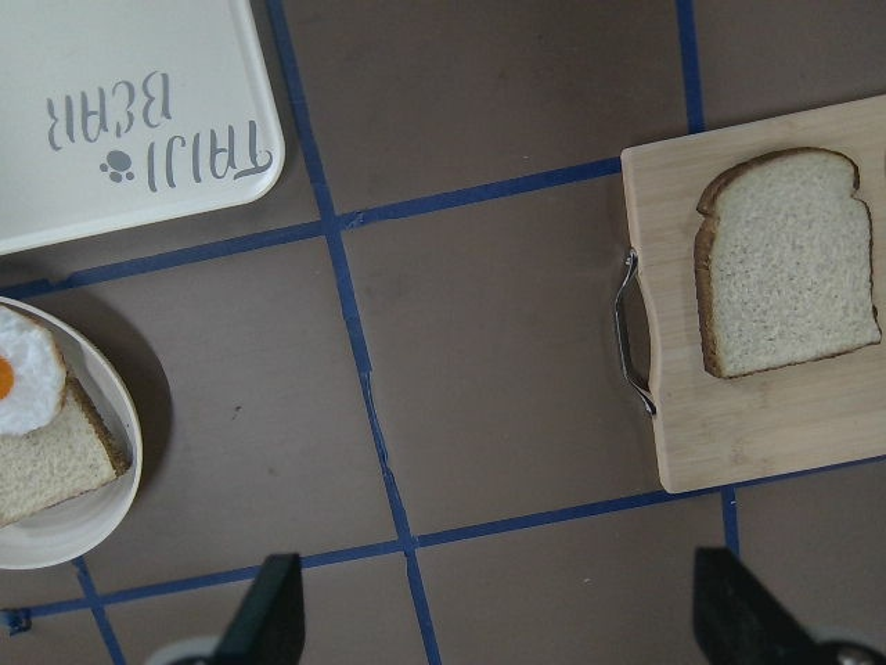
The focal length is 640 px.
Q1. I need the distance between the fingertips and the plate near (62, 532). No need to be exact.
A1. ~43 cm.

